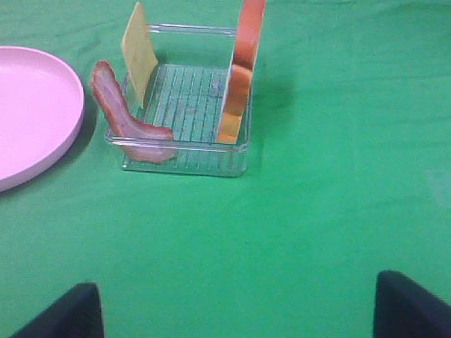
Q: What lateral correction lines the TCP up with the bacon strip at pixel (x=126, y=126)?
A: 9.2 cm to the left
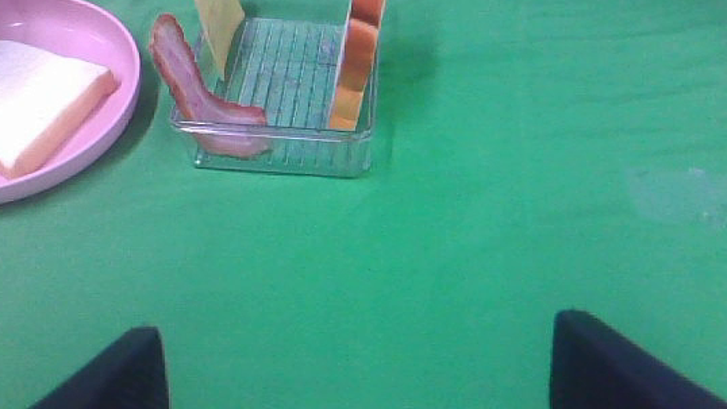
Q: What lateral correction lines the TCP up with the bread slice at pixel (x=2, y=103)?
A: 23.0 cm to the left
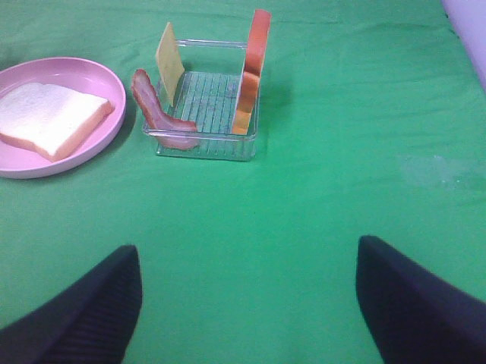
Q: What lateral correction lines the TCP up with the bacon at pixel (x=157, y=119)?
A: 9.5 cm to the left
